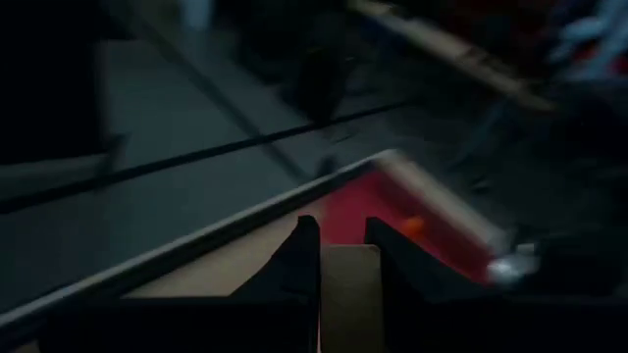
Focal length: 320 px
Of pixel (205, 211) and pixel (485, 104), which lies nearer to the camera?
A) pixel (205, 211)
B) pixel (485, 104)
A
Tell me the distance between the camera and pixel (403, 16).
A) 9.4 feet
B) 5.0 feet
A
how much further is pixel (482, 123) than pixel (352, 188) from the cam
A) 6.9 feet
B) 4.7 feet
C) 10.3 feet
D) 3.1 feet
A
How far is pixel (134, 25) from me, looking through this camera?
A) 4.6 feet
B) 2.2 feet
C) 9.4 feet
C
Estimate the distance from the camera to pixel (485, 29).
A) 10.3 feet
B) 5.3 feet
A
